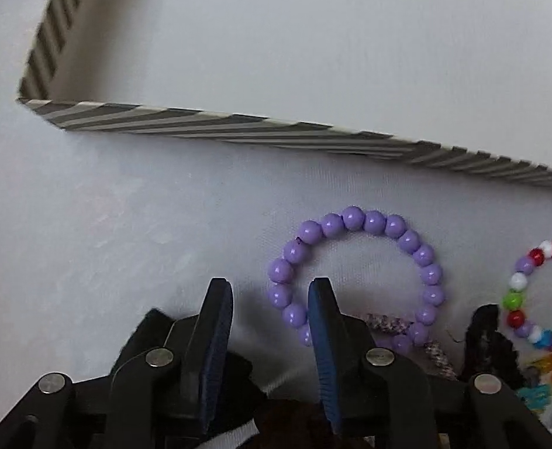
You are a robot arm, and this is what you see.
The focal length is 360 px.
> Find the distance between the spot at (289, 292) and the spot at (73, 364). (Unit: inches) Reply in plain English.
Close to 3.9 inches.
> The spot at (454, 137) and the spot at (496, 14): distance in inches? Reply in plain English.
About 3.7 inches apart.
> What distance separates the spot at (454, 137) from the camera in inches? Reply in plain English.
Roughly 5.8 inches.
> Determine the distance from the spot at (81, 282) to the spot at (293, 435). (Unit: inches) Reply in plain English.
About 4.0 inches, straight-line.
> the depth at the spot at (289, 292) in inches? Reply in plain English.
I'd say 5.3 inches.
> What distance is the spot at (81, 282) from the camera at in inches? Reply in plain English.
Around 5.2 inches.
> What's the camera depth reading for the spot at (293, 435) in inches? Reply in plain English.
I'd estimate 3.8 inches.
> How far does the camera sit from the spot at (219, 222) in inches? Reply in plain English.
Looks like 5.5 inches.
